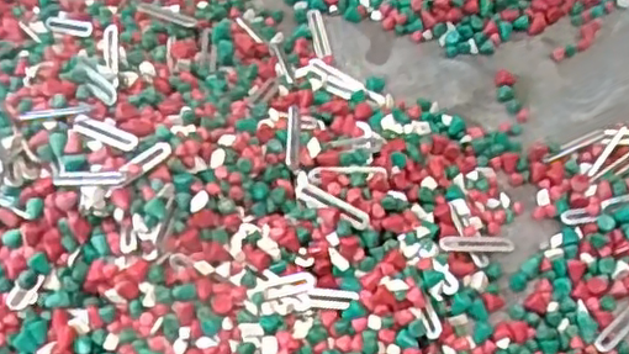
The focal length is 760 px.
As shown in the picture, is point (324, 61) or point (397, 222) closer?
point (397, 222)

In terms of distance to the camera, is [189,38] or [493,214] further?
[189,38]

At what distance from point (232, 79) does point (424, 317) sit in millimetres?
256

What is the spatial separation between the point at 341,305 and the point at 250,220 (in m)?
0.091

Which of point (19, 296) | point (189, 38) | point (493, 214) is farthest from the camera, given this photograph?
point (189, 38)

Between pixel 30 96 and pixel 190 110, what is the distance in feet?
0.409

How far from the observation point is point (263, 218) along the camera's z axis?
1.859ft

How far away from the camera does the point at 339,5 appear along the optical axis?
0.716 meters

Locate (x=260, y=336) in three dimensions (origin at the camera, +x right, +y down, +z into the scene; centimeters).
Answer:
(-3.7, 11.0, 52.2)

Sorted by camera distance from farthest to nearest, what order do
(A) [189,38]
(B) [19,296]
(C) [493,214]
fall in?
(A) [189,38]
(C) [493,214]
(B) [19,296]

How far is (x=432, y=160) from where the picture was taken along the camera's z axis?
0.606 m

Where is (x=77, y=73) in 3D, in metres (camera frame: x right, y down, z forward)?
(-0.183, -0.080, 0.597)

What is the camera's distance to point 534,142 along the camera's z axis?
0.628 m

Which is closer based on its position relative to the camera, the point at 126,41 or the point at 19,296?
the point at 19,296

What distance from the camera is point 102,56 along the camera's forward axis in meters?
0.600

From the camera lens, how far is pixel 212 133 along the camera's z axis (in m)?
0.570

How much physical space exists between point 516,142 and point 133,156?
0.311 meters

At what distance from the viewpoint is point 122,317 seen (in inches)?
21.14

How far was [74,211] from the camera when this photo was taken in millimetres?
544

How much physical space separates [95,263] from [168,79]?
0.160 meters

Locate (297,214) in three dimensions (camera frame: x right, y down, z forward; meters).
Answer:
(-0.012, 0.027, 0.565)

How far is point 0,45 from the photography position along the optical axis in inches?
26.07

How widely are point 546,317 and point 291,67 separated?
0.303 meters
